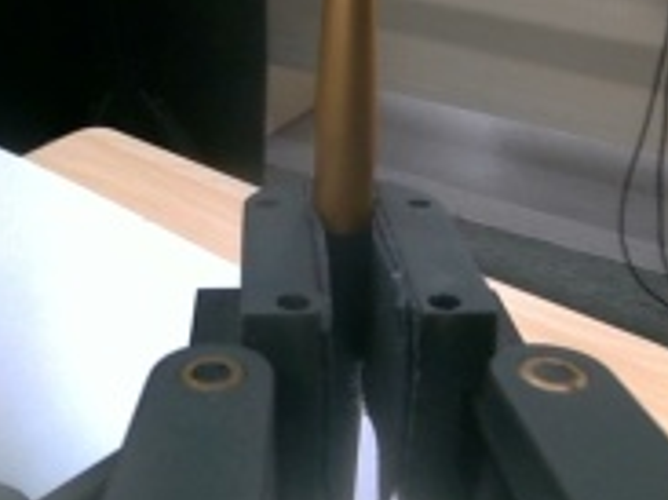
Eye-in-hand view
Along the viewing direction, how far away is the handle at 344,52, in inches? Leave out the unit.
3.7
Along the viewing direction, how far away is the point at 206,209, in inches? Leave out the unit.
22.0
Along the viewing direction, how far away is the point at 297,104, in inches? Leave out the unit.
82.6
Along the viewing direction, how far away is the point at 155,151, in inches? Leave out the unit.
24.9
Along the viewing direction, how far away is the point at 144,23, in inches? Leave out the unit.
54.8
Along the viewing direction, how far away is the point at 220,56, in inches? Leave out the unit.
54.8
